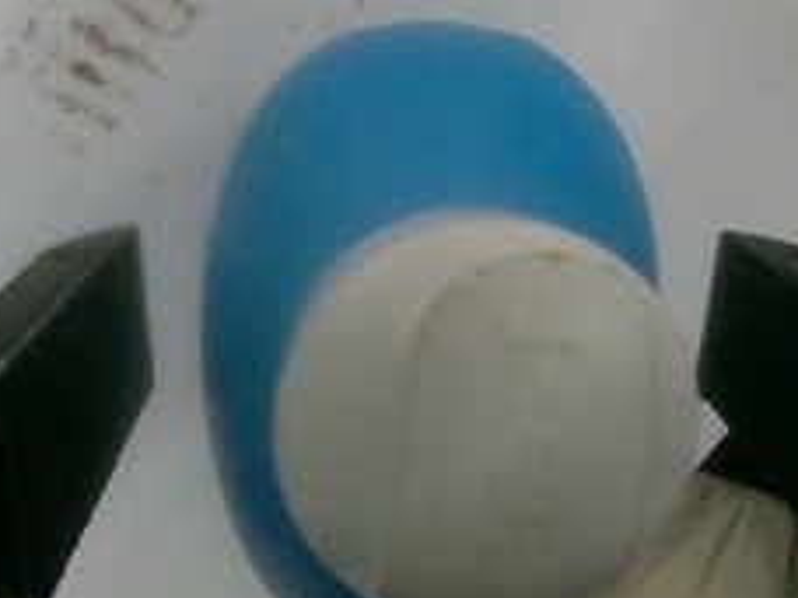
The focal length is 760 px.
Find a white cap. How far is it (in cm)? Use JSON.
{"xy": [488, 417], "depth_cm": 4.8}
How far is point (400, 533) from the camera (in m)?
0.052
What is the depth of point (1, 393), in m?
0.069
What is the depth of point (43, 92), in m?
0.232
